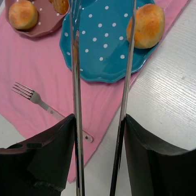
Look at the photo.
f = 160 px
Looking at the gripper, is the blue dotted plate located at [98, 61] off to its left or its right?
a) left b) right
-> a)
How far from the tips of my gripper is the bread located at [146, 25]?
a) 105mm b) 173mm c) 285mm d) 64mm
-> b)
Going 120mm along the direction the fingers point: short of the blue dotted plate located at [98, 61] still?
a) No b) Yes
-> b)
